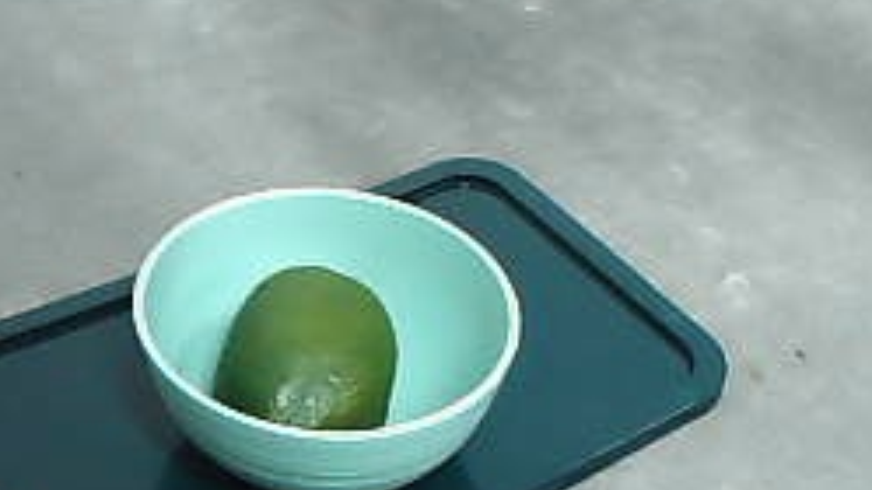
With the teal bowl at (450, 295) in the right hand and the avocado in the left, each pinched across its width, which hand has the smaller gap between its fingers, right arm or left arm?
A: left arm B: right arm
A
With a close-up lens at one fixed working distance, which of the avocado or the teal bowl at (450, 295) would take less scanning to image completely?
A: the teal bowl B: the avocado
B
